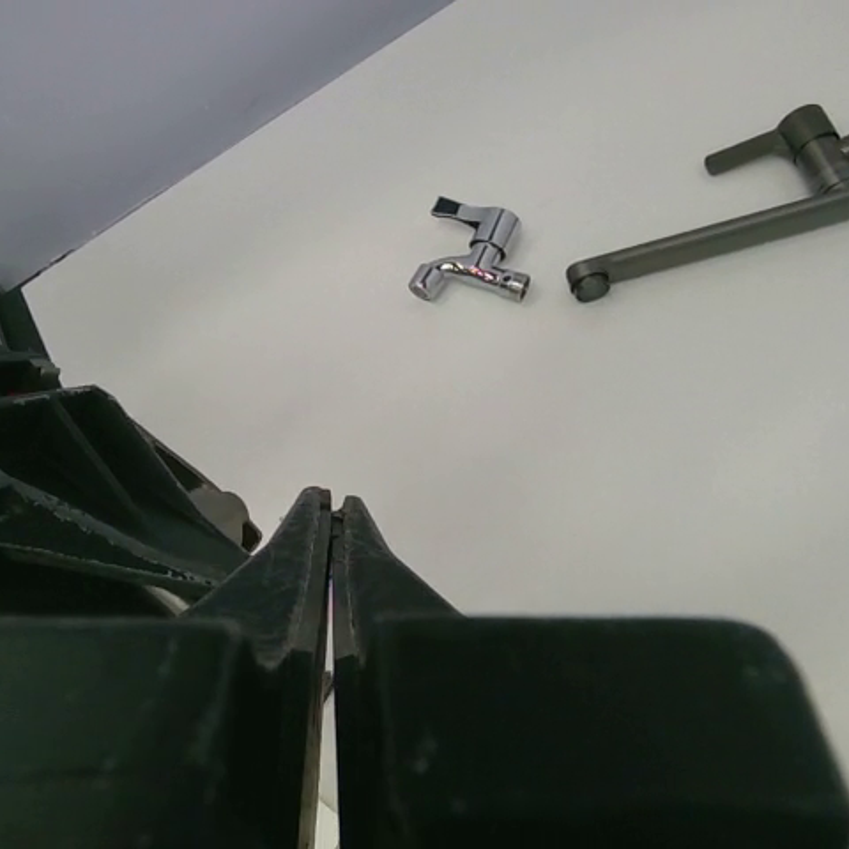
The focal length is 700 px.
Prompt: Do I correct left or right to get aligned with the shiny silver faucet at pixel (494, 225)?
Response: Right

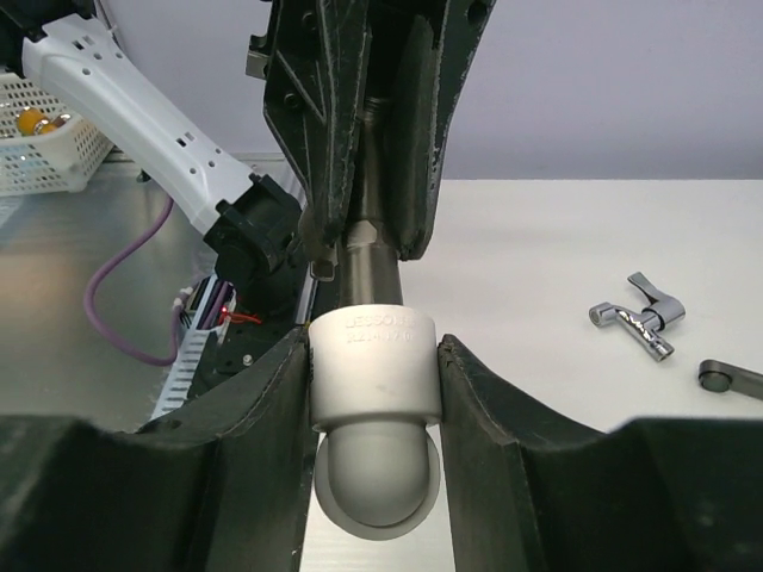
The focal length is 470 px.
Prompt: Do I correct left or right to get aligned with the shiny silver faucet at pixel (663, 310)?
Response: Right

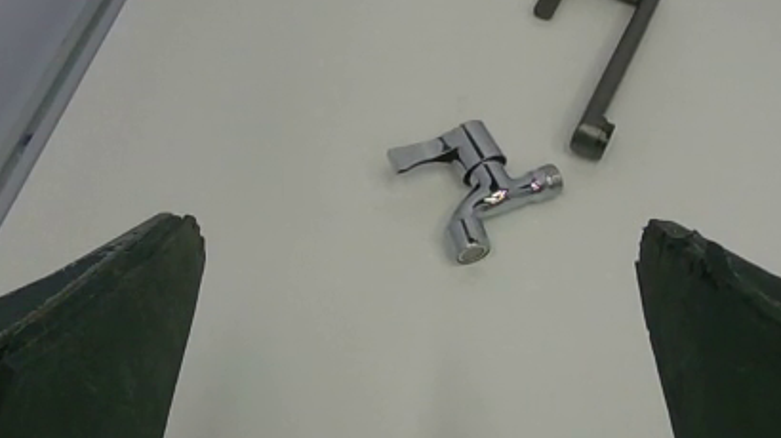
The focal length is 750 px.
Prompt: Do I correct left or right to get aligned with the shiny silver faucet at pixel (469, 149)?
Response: Right

